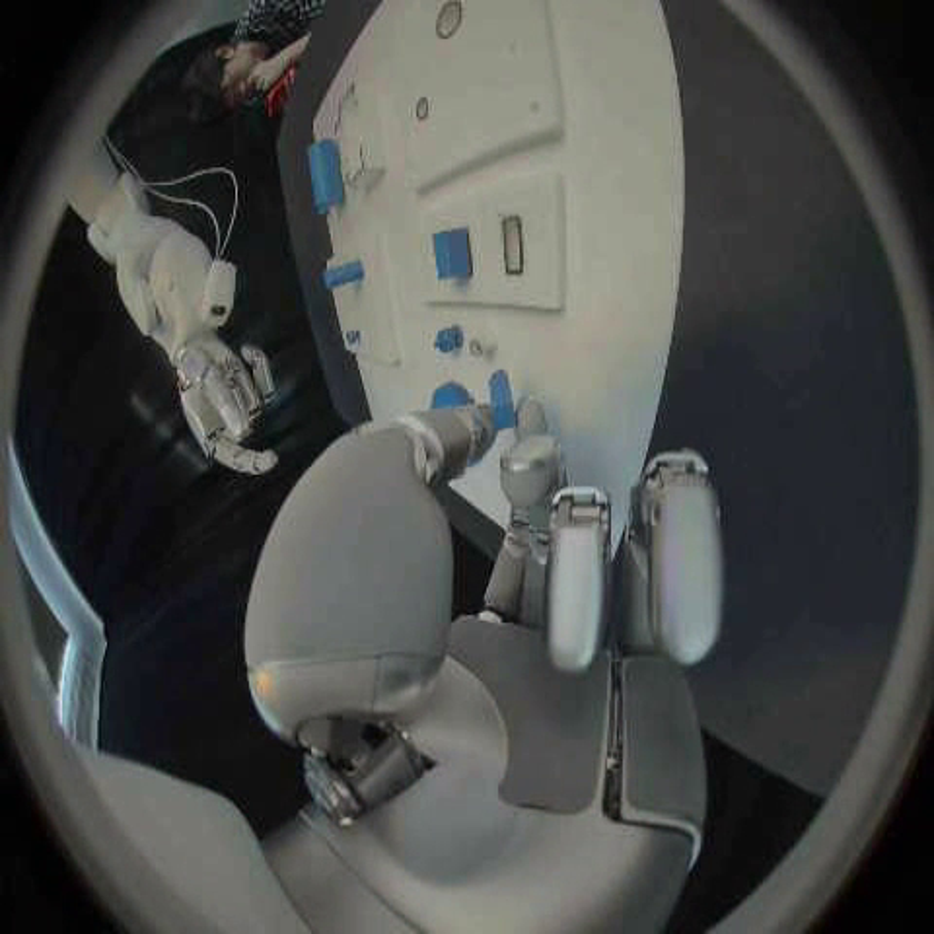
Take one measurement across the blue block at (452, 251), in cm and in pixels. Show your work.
Real span ≈ 2.3 cm
Opposite edges: (450, 231), (455, 277)
Span in the image = √((455 - 450)² + (277 - 231)²) = 46 px
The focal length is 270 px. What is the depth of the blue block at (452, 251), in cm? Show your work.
Depth = focal length · real span / span in the image = 270 · 2.3 / 46 = 13.5 cm
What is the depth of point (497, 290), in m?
0.150
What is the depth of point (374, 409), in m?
0.382
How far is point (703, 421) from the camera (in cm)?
10.9
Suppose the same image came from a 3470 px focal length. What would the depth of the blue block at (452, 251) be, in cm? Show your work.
Depth = focal length · real span / span in the image = 3470 · 2.3 / 46 = 173.5 cm
